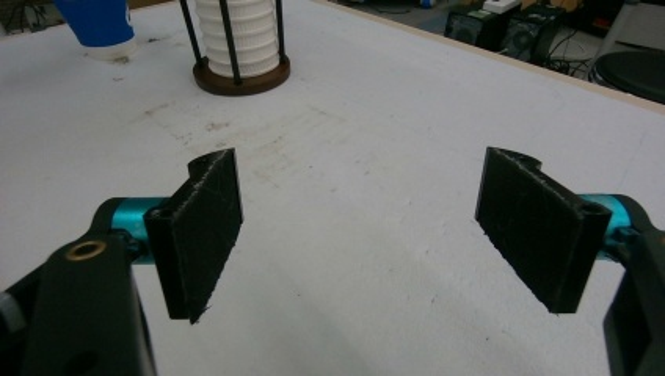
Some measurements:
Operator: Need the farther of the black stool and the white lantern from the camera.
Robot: the black stool
